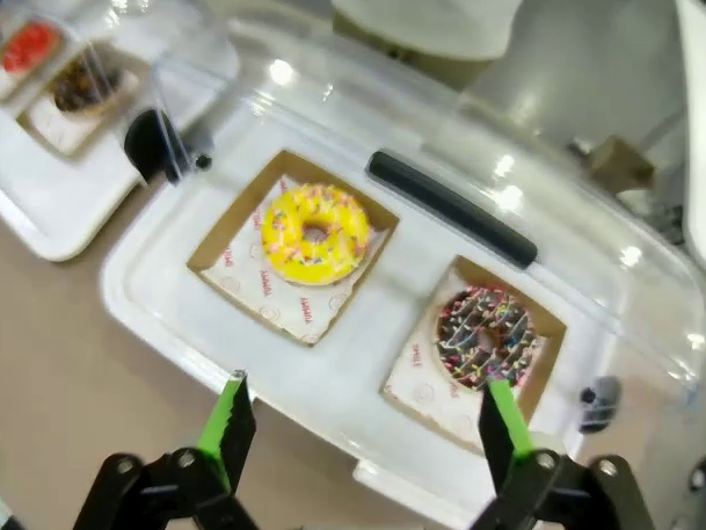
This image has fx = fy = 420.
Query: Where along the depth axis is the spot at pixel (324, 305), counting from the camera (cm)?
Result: Around 36.0 centimetres
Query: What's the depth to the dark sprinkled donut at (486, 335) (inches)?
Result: Around 13.3 inches
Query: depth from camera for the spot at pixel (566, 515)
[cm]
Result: Around 8.3 centimetres
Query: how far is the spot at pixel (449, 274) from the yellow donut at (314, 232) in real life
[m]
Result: Around 0.126 metres
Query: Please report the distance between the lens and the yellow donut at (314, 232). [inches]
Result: Around 14.8 inches
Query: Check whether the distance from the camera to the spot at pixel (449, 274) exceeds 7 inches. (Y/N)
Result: Y
